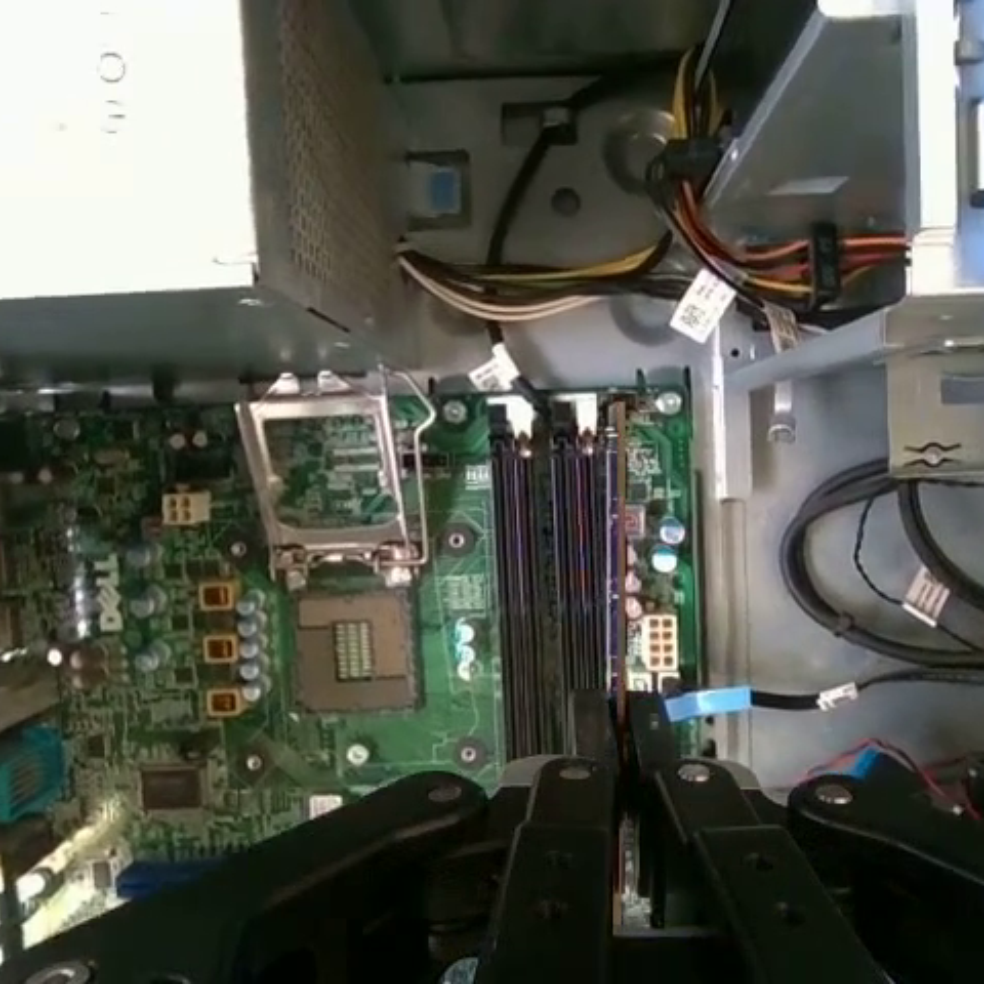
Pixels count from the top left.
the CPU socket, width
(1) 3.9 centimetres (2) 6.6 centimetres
(1) 3.9 centimetres
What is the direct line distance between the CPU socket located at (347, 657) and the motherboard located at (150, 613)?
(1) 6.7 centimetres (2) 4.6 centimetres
(1) 6.7 centimetres
